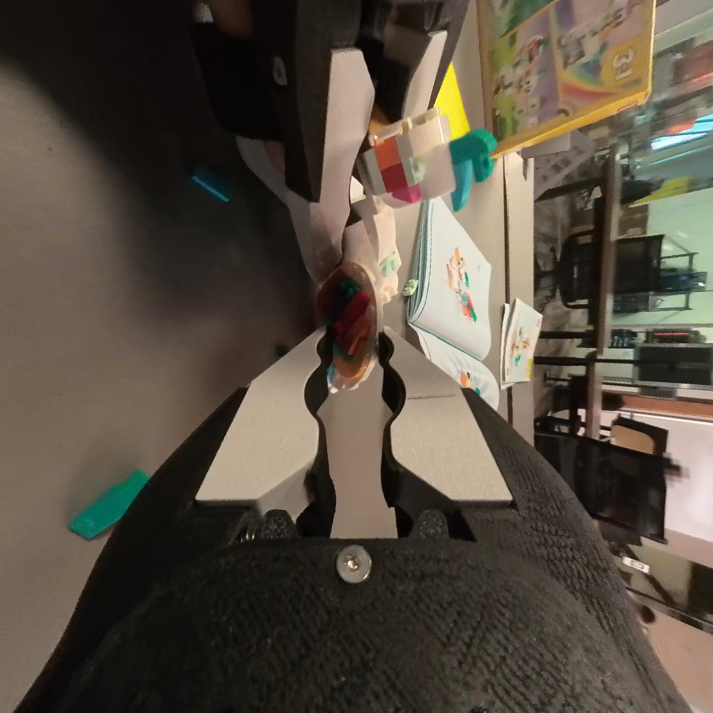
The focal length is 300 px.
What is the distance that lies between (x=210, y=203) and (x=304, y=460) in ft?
0.397

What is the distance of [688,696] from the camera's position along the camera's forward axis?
409.6cm

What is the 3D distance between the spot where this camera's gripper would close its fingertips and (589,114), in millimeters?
366

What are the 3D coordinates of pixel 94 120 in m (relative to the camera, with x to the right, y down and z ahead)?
(-0.090, -0.081, 0.102)

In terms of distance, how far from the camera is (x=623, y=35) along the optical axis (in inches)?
10.60

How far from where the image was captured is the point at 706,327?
4.409 m

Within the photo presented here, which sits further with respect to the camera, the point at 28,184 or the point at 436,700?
the point at 28,184

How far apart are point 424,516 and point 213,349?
11.4 cm

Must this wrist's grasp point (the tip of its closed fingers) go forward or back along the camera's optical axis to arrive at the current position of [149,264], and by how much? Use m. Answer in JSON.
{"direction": "back", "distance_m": 0.037}

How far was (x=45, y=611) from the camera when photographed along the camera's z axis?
0.098 metres

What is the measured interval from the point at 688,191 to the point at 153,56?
22.050 ft

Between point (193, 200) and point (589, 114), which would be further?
point (589, 114)

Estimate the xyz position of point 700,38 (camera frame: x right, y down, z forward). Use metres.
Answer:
(3.979, -3.674, 3.460)

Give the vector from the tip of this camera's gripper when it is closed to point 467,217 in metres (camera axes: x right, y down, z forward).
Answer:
(0.124, -0.141, 0.180)

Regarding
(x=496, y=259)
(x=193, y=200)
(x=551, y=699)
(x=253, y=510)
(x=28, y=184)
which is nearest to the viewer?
(x=551, y=699)

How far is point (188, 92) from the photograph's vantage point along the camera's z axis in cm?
12.4

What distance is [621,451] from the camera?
1590 mm

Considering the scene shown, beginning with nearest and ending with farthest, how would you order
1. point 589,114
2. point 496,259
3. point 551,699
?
point 551,699
point 589,114
point 496,259

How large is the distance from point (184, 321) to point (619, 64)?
43.3 centimetres

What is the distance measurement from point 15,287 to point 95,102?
6.9 cm

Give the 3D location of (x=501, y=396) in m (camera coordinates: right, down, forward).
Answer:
(0.222, 0.060, 0.456)

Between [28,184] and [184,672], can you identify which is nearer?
[184,672]

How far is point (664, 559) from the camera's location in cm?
484.3

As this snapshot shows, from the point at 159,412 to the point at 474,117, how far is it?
416 mm

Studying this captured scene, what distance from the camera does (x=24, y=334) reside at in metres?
0.093

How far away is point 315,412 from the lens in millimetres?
108

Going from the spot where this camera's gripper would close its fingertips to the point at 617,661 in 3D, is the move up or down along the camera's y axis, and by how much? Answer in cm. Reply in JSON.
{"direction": "down", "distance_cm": 5.6}
